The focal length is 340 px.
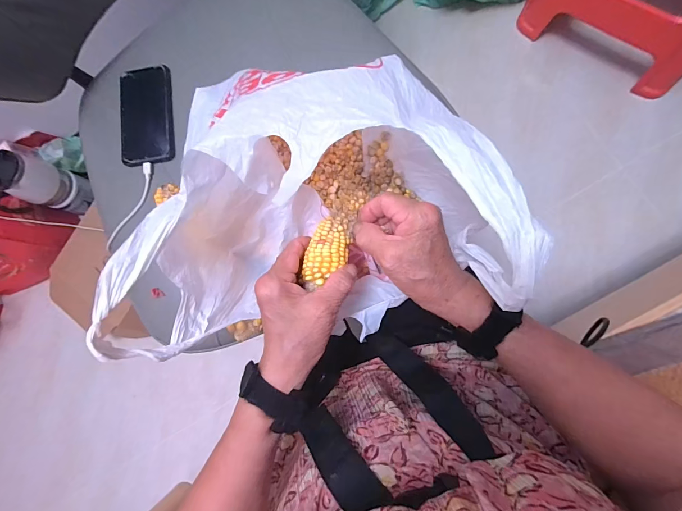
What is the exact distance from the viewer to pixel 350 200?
311 mm

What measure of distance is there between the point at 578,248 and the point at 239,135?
32.28 inches

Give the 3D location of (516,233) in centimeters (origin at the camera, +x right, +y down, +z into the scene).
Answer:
(10.0, -1.2, 19.3)

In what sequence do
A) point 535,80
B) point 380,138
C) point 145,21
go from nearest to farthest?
point 380,138, point 145,21, point 535,80

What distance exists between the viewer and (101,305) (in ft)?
0.741

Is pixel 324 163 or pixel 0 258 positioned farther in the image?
pixel 0 258

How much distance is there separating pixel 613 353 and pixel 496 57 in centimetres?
72.5

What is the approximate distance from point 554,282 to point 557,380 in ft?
2.047

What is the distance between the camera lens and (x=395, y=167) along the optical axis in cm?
36.3

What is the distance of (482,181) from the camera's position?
20.5cm

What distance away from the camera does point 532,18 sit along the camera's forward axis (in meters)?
0.775

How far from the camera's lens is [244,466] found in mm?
251

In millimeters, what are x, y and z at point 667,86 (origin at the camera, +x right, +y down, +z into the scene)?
(711, -368, 738)

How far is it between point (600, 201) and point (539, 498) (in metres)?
0.807

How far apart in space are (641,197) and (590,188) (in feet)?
0.357

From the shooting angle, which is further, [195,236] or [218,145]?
[195,236]

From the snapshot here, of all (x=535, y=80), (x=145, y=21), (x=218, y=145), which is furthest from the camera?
(x=535, y=80)

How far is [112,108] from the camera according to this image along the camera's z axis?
1.630ft

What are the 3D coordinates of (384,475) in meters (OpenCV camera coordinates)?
(0.031, 0.158, 0.242)

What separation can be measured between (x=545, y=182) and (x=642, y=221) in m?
0.223

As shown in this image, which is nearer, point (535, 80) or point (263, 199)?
point (263, 199)

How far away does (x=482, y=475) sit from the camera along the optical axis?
20.0 centimetres

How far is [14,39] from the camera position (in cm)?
40.5
